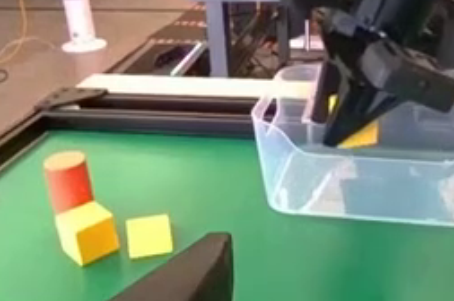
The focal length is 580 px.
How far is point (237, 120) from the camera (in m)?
0.592
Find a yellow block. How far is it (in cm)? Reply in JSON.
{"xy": [87, 224], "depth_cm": 40.0}
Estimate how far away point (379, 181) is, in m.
0.428
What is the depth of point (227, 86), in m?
0.710
